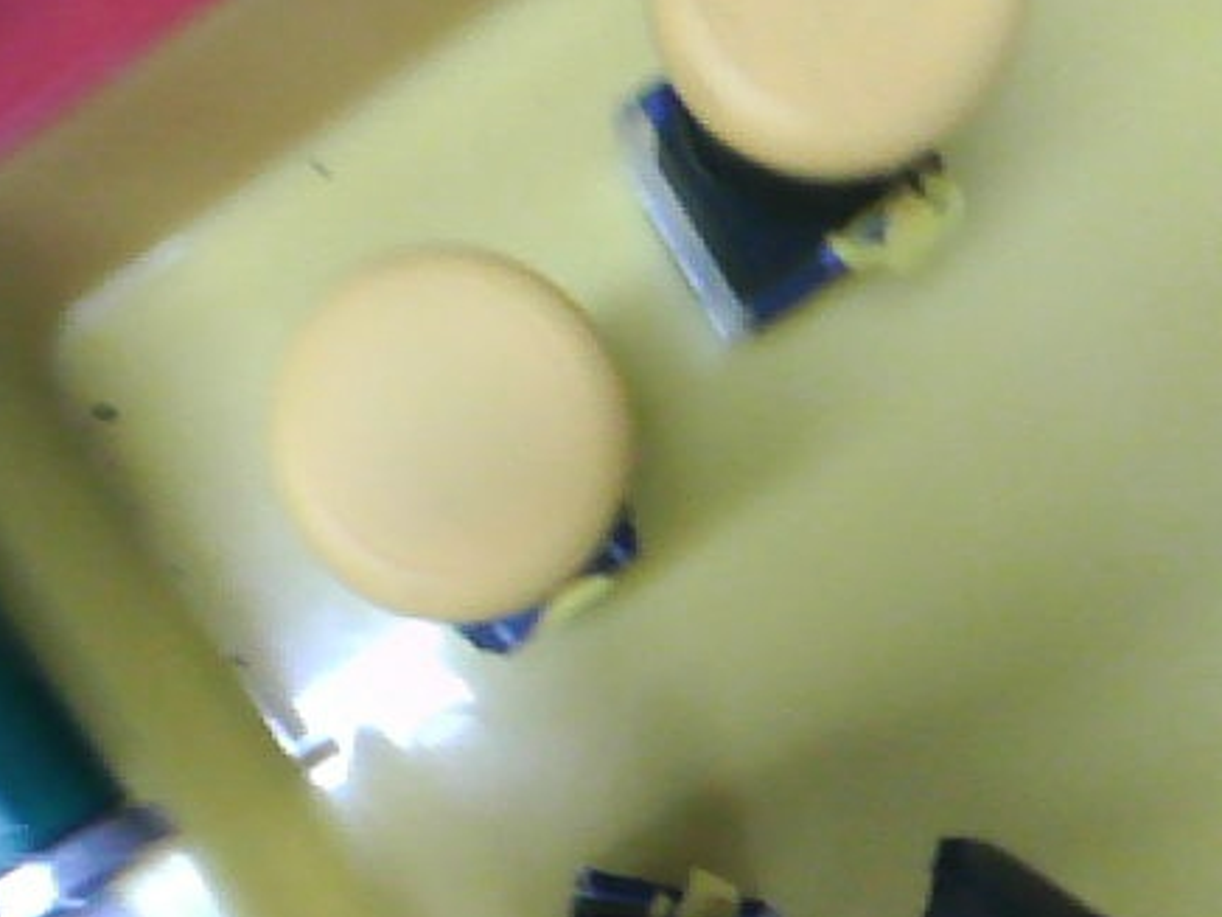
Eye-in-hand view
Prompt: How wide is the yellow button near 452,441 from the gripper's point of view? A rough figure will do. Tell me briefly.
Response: The physical width of the yellow button near 452,441 comes out to 4 centimeters.

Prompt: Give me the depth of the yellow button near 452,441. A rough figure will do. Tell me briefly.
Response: The range from the camera to the yellow button near 452,441 is 14 centimeters.

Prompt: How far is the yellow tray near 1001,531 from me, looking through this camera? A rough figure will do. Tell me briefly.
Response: The z-distance from the camera to the yellow tray near 1001,531 is 21 centimeters.

